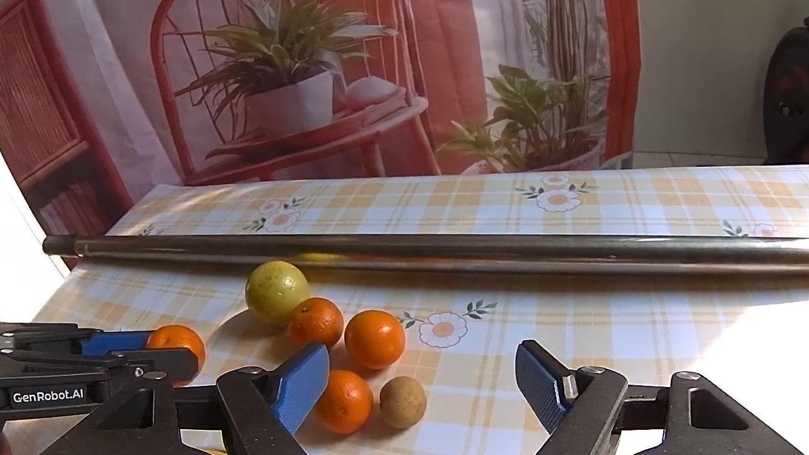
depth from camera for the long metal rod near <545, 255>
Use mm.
About 285 mm
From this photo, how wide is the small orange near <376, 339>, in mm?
About 36 mm
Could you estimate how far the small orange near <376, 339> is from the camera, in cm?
About 25.0 cm
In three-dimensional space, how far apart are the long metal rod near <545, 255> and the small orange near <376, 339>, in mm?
About 124 mm
